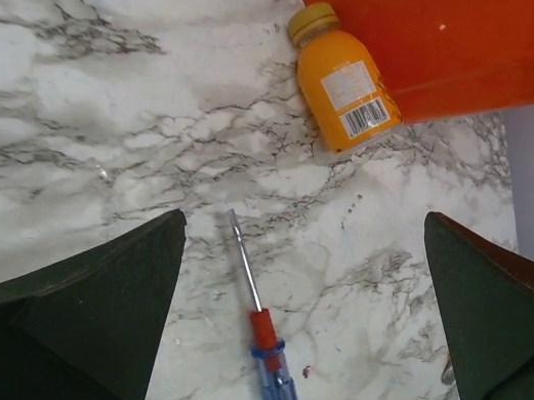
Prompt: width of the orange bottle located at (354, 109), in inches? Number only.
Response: 2.3

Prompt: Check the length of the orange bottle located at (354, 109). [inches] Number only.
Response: 4.6

